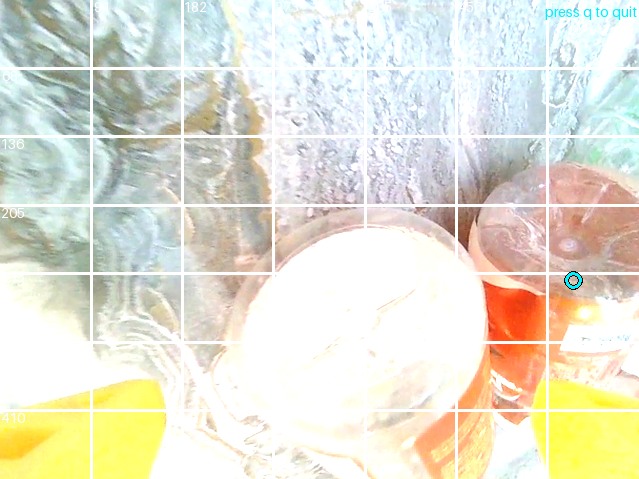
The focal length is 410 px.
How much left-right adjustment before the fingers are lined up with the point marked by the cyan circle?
Right 0.059 m

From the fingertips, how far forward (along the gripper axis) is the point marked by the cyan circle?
Approx. 0.025 m

